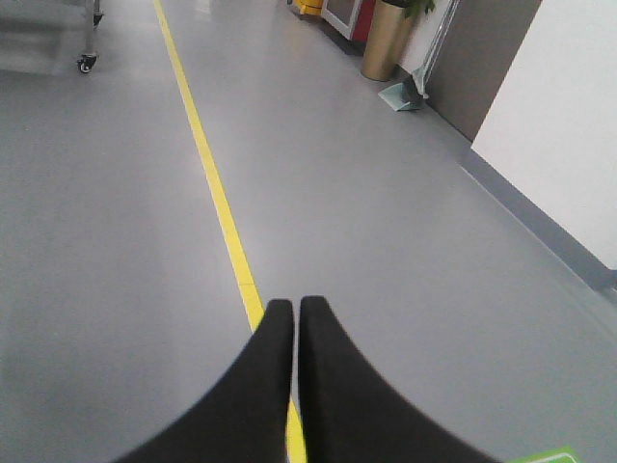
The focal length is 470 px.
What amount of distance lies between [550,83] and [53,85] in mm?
2311

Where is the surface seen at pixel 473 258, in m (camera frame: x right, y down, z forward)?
(0.715, 0.197, 1.943)

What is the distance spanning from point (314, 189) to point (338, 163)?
31.5 cm

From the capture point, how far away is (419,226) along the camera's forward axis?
205.1 centimetres

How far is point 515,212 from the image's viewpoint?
7.630 ft

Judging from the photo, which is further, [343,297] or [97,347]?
[343,297]

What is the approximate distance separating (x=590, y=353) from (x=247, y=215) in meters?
1.298

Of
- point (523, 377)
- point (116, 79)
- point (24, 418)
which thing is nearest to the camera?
point (24, 418)

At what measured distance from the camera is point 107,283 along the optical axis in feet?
4.576

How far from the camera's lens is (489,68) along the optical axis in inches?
109.74

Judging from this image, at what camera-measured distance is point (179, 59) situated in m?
2.975

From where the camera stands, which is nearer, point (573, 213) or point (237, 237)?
point (237, 237)

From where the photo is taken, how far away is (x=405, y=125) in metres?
2.951

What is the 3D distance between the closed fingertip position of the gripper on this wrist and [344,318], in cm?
141.9

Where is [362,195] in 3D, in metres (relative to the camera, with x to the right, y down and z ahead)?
(0.290, -0.068, 2.145)

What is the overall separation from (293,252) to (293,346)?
1.613m

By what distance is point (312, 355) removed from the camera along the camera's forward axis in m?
0.090

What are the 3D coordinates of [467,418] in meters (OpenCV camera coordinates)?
(0.460, 0.564, 1.303)

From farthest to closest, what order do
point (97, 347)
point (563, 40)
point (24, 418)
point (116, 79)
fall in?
point (116, 79) > point (563, 40) > point (97, 347) > point (24, 418)

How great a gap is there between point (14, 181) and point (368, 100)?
85.69 inches

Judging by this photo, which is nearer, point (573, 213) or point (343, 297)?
point (343, 297)

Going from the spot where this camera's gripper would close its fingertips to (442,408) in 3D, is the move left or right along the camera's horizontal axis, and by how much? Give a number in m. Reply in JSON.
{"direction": "right", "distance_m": 0.397}

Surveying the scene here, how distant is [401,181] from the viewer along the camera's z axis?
234.3 centimetres

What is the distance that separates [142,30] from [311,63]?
47.25 inches

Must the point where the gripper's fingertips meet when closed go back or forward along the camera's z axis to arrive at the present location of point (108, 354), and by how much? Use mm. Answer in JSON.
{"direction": "forward", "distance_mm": 1086}

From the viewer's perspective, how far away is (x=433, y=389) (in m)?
1.358

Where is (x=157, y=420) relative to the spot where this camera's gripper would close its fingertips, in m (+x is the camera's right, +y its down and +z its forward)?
(-0.322, 0.451, 0.981)
